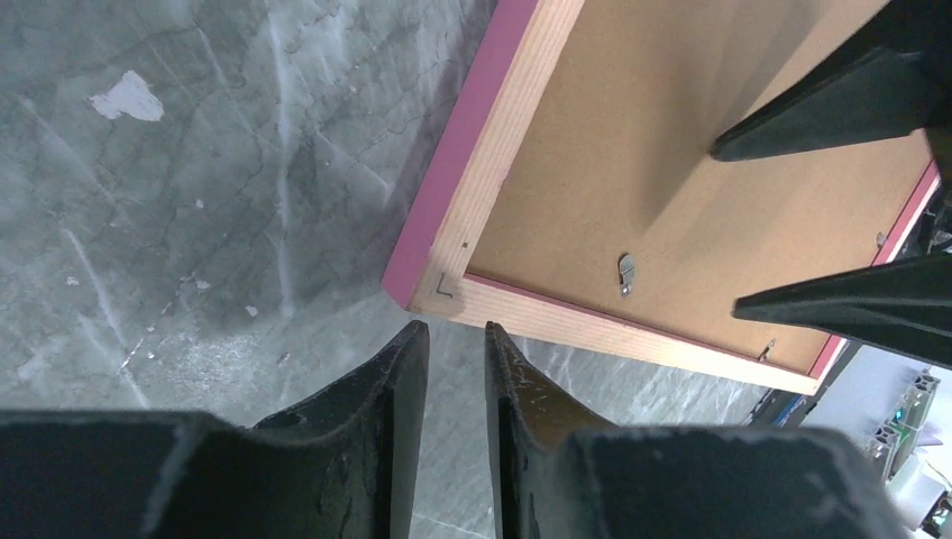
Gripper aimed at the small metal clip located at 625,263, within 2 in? no
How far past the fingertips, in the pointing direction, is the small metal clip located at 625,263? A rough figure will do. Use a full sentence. The approach depth from the fingertips to the small metal clip located at 625,263 is about 6 cm.
